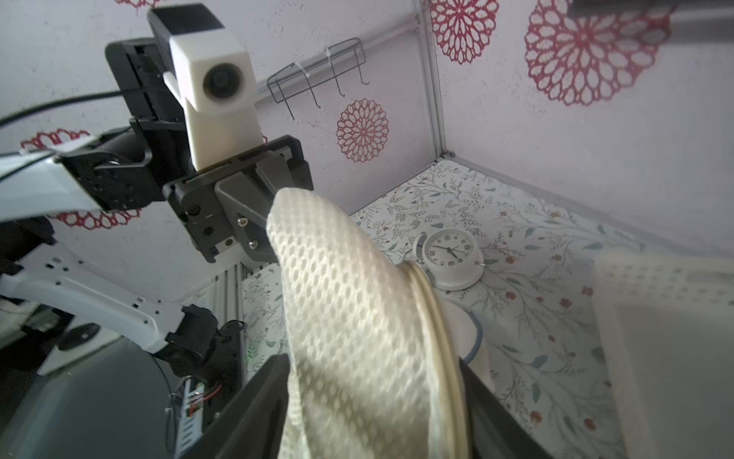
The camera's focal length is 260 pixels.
Q1. how much left or right till im lined up with the small white clock seen at (449,254)
A1. 160 millimetres to the right

Q2. What is the depth value of the small white clock seen at (449,254)?
A2. 490 millimetres

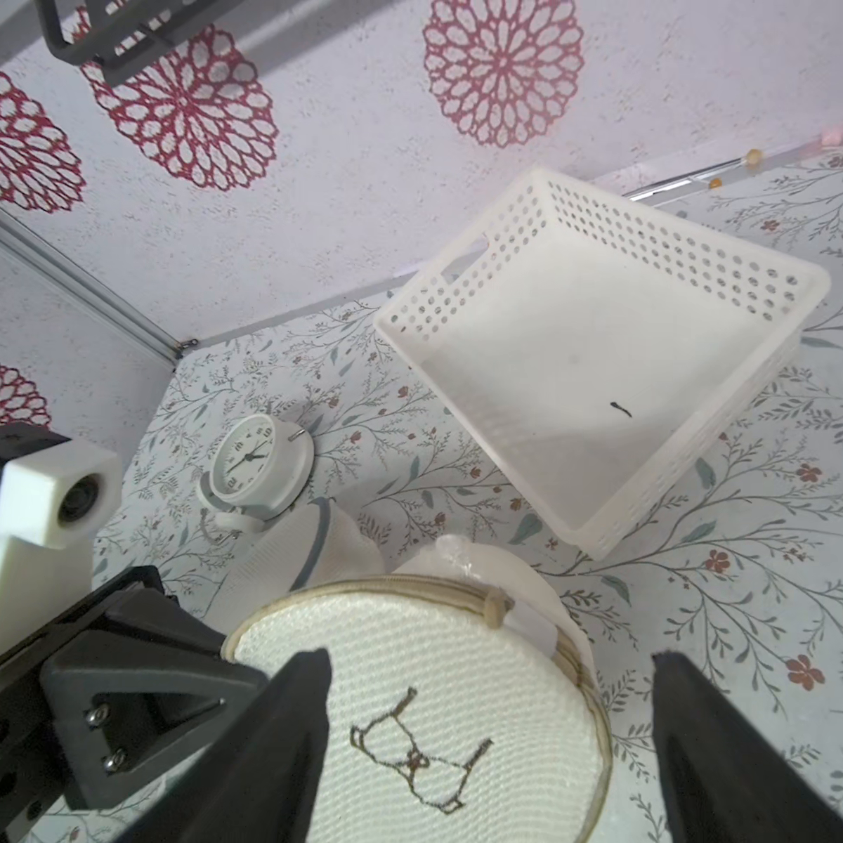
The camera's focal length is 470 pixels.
Q3. how much left or right till im lined up with the bag seen at (475,700)
A3. 5 millimetres to the left

Q4. What is the depth value of the white perforated basket seen at (657,219)?
A4. 424 millimetres

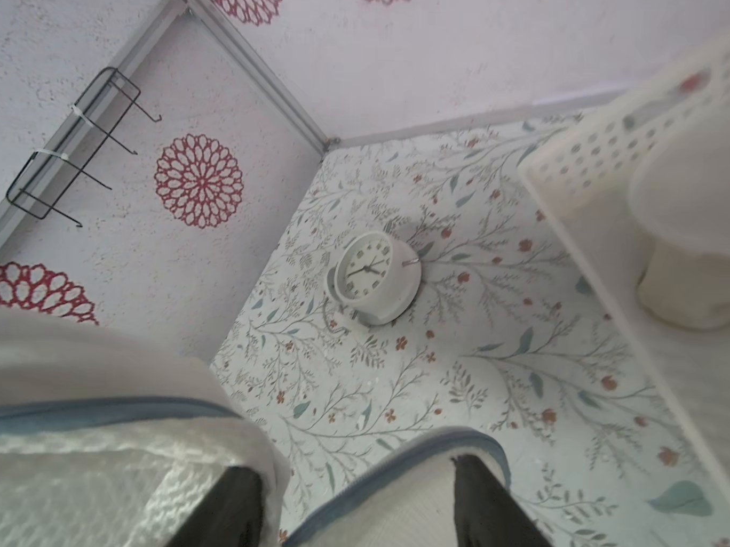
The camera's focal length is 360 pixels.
Q5. how much left or right till im lined up with the small white clock seen at (373,276)
A5. 18 millimetres to the right

Q6. What is the depth value of the small white clock seen at (373,276)?
A6. 463 millimetres

